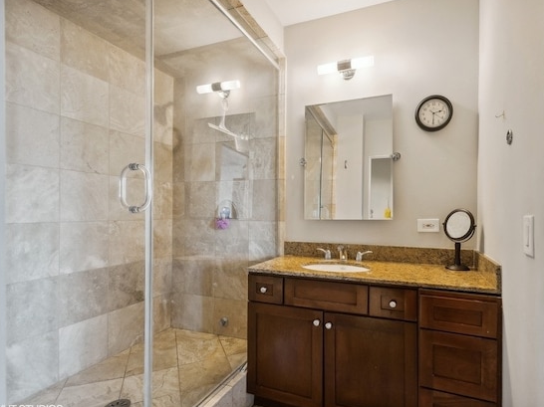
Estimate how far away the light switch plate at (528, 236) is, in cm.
90.4
